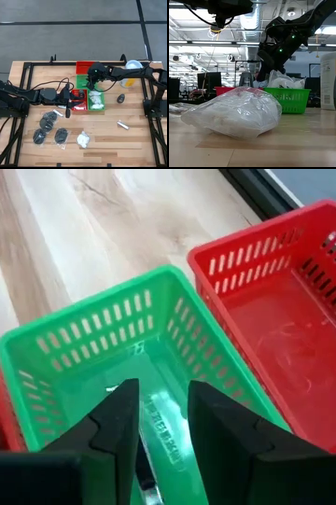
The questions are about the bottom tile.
Approach-axis distance from fingertips to the green tray near (115, 346), please. (Unit: centimeters) Tell me briefly.
=> 10.0cm ahead.
If the gripper were to line up with the green tray near (115, 346), would it shift left or right? Tell me briefly.
=> The green tray near (115, 346)? left.
